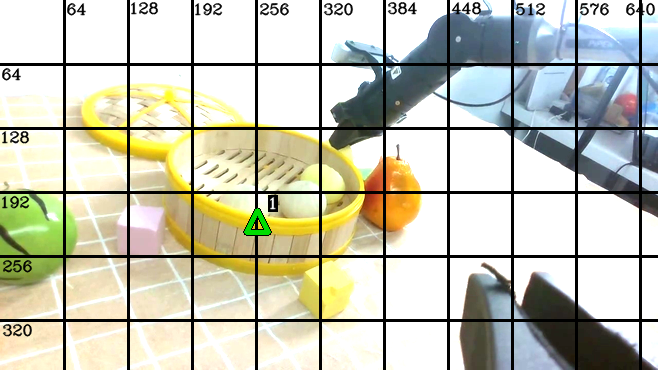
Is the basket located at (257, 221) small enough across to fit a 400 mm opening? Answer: yes
